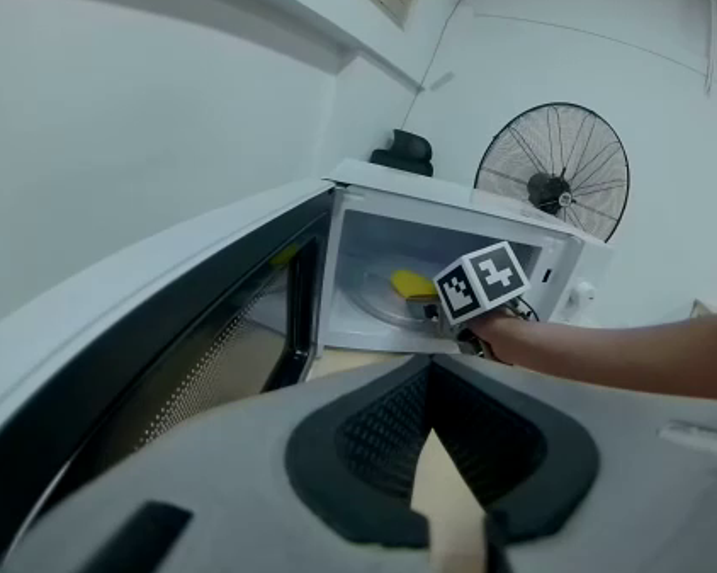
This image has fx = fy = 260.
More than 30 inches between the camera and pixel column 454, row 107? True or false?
True
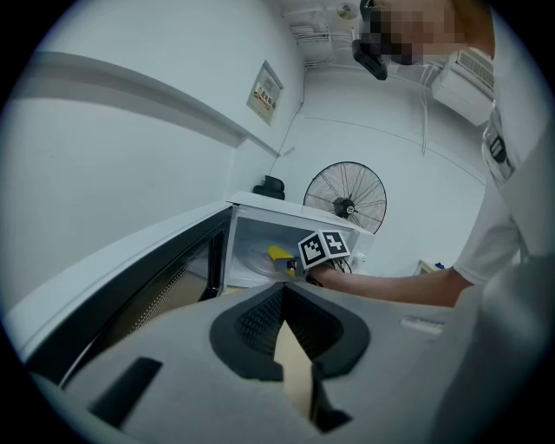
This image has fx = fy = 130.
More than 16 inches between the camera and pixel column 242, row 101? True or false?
True
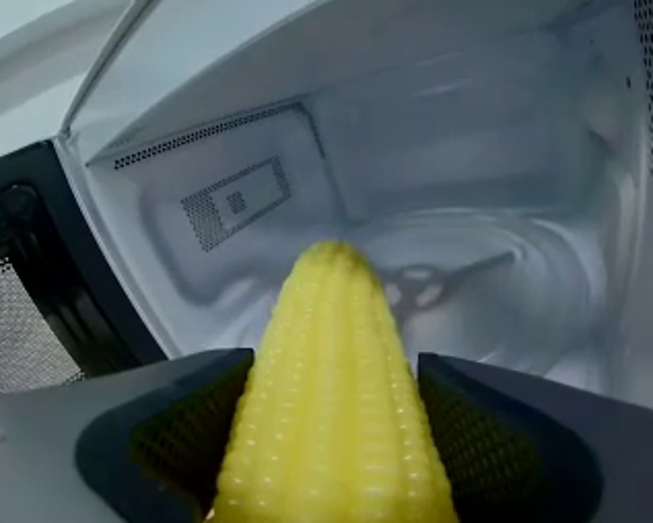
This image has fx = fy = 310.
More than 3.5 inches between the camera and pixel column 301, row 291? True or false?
True
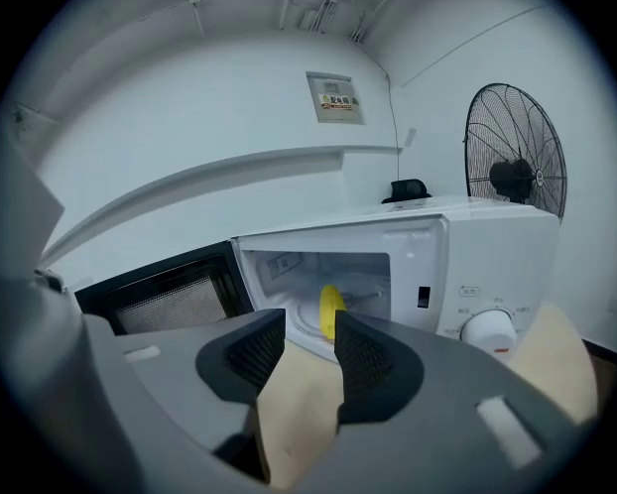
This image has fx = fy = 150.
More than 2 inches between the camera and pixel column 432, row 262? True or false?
True
